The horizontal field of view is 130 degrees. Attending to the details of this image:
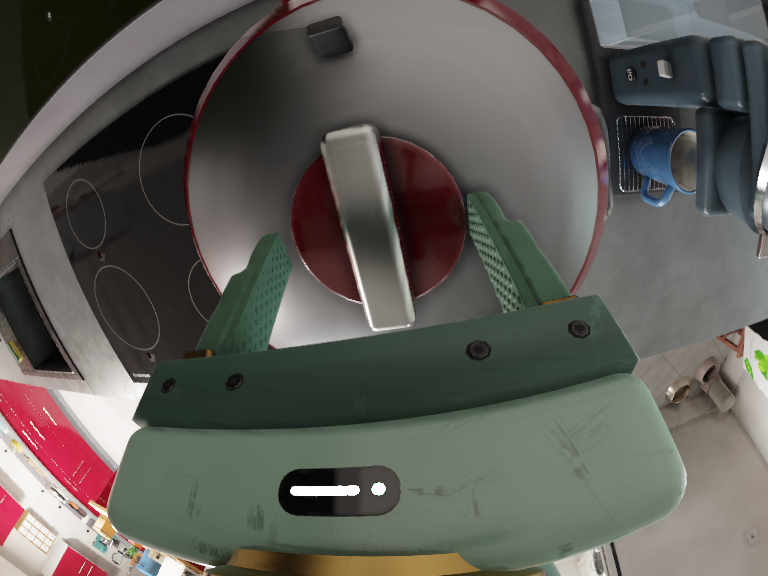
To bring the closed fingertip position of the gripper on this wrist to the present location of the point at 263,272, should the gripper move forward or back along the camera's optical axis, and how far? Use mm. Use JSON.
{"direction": "back", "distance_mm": 24}

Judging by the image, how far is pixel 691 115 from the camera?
0.311 m

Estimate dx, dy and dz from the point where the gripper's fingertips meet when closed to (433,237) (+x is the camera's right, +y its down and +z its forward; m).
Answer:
(0.028, 0.002, 0.006)

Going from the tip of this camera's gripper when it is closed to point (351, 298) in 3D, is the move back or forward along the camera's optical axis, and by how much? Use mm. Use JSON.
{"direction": "forward", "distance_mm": 25}

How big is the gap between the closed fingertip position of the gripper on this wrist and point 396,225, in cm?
1.3

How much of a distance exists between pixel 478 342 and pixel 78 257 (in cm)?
85.2

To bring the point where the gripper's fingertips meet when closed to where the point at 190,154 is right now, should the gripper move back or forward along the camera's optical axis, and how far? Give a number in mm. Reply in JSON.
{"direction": "forward", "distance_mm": 24}

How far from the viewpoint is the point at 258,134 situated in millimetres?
150

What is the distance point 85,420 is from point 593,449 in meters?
4.916

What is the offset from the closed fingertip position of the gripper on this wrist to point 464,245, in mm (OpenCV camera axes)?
(44, 5, 13)

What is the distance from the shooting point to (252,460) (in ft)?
0.163

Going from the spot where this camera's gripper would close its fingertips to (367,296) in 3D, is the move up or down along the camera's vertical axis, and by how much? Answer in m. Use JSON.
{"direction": "down", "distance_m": 0.030}

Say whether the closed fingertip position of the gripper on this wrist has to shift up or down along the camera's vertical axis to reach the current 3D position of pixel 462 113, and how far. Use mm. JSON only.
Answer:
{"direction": "up", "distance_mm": 53}

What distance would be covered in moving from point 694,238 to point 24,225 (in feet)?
4.927

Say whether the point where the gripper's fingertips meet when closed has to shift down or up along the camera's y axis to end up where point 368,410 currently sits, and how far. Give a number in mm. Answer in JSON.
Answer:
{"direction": "down", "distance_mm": 47}

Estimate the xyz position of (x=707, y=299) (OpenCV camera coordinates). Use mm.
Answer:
(624, 22, 438)

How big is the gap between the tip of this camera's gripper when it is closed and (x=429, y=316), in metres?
0.062

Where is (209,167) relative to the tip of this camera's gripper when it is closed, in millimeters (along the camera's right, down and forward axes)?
(-95, -43, 16)

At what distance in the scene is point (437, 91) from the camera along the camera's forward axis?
0.437 feet

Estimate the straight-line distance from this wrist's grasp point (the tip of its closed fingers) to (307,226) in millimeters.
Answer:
35
